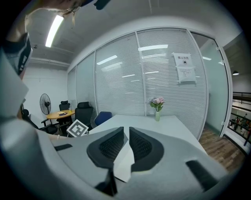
[request] i need the depth for pixel <170, 97>
A rough figure will do.
[reply] roughly 764 mm
[request] how far away is pixel <82, 77> from pixel <116, 99>
A rough figure will do.
[reply] roughly 1372 mm
[request] By how much does the camera's distance to pixel <117, 81> exceed its distance to pixel <158, 121>? A rough figure will do.
[reply] roughly 390 mm
[request] Estimate the extra distance from the camera to pixel <82, 77> compared with pixel <116, 99>. A rough figure will do.
[reply] roughly 389 mm
[request] Estimate how far from the lens pixel <147, 68> is. A rough figure will do.
[reply] roughly 849 mm
[request] is pixel <176, 85> closer than 2000 mm to the camera
Reply YES or NO.
[reply] YES
